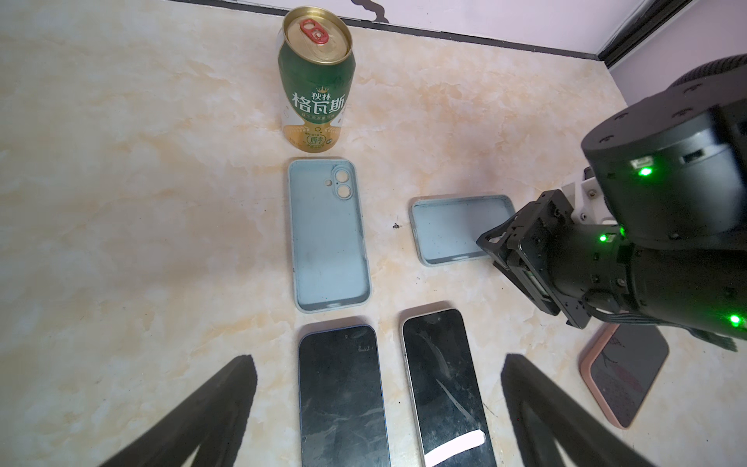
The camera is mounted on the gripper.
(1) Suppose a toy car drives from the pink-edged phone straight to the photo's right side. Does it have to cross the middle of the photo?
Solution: no
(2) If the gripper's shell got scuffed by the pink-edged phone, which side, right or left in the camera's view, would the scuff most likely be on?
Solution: right
